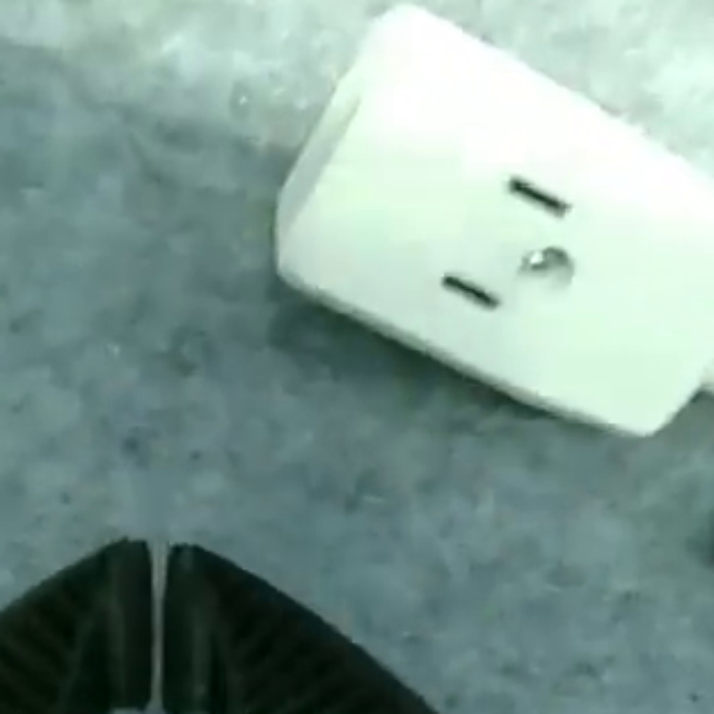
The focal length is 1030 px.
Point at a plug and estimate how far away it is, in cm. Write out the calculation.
Position in the image: (467, 209)
Endpoints: (481, 375), (619, 120)
Span in pixels = √((619 − 481)² + (375 − 120)²) = 290 px
Actual span ≈ 3.3 cm
Depth = focal length × actual span / span in pixels = 1030 × 3.3 / 290 = 11.7 cm
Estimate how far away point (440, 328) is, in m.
0.123
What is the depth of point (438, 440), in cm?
14.6
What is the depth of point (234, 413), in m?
0.144
